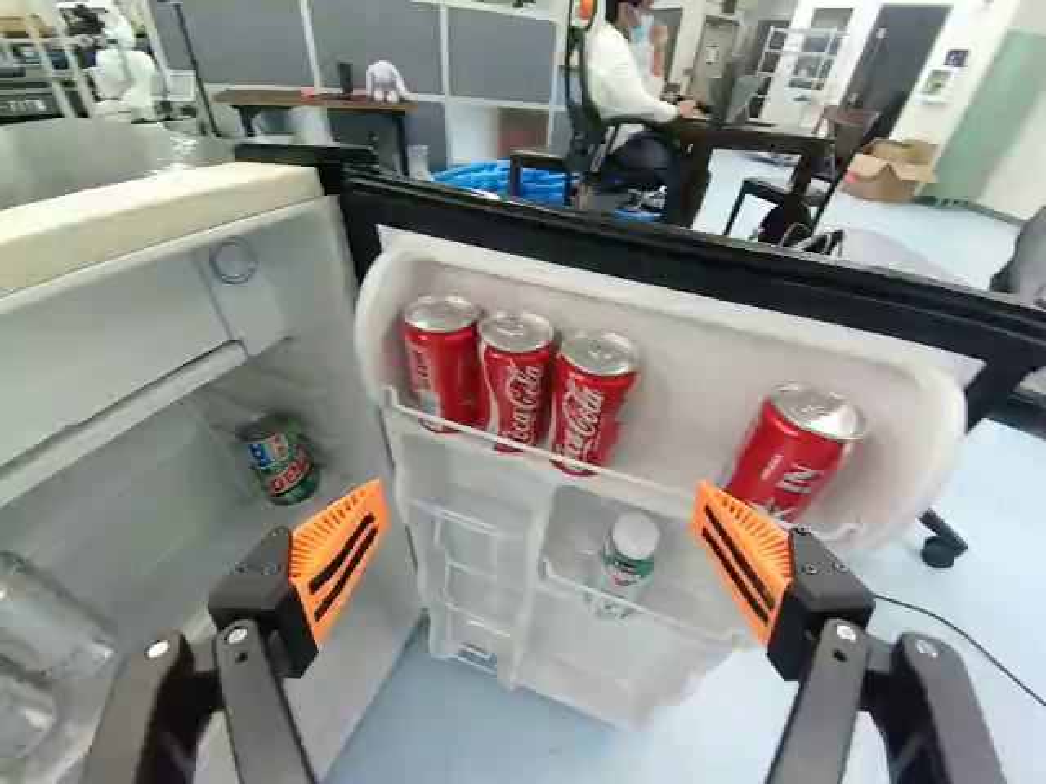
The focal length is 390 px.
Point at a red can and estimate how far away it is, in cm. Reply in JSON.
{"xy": [801, 436], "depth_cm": 22.7}
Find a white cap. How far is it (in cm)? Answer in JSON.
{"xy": [633, 534], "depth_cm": 35.5}
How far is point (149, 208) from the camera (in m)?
0.199
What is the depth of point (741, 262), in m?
0.236
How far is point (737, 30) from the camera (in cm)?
546.2
